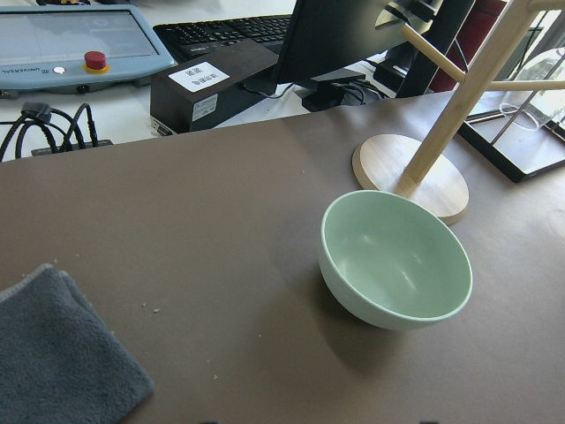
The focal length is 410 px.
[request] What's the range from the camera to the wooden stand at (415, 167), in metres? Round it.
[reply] 0.48
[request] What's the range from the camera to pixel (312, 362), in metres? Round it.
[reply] 0.31
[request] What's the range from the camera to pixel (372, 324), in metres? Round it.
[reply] 0.32
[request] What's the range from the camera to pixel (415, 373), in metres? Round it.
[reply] 0.33
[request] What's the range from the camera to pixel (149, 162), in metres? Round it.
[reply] 0.41
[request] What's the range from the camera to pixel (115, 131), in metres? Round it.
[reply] 0.57
